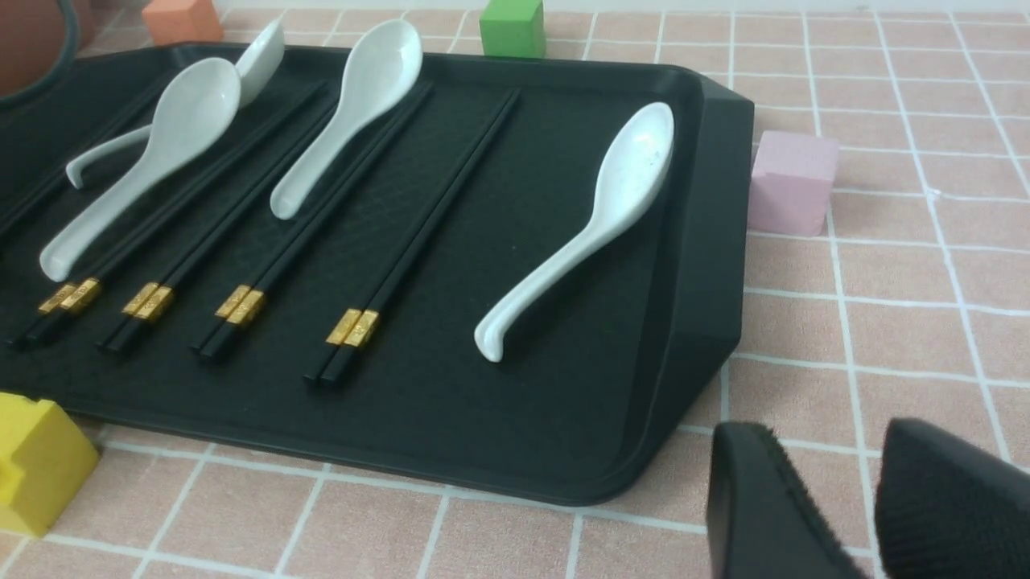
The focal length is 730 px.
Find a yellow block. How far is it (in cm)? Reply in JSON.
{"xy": [35, 463], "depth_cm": 27.0}
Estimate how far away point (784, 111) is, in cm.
44.7
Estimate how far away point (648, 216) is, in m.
0.374
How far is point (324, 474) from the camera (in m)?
0.286
